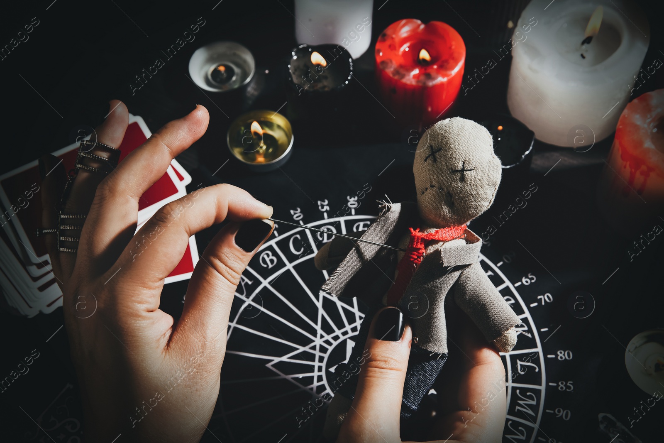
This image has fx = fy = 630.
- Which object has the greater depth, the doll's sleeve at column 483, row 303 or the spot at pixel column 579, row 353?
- The spot at pixel column 579, row 353.
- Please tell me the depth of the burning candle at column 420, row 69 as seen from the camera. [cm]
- About 38.4 centimeters.
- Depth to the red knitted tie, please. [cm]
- About 30.8 centimeters.
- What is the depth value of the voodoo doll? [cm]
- About 30.4 centimeters.
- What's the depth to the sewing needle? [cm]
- About 30.9 centimeters.
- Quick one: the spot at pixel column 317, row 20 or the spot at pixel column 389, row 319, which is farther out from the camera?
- The spot at pixel column 317, row 20.
